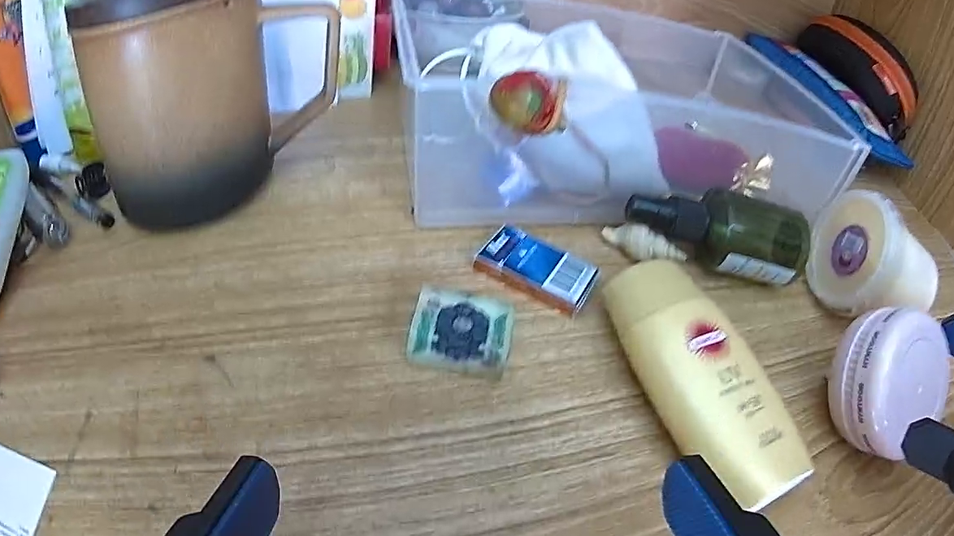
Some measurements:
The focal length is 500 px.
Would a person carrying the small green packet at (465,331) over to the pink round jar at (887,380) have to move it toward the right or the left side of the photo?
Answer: right
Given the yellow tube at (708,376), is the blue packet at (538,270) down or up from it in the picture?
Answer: up
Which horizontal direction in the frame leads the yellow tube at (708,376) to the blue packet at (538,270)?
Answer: left
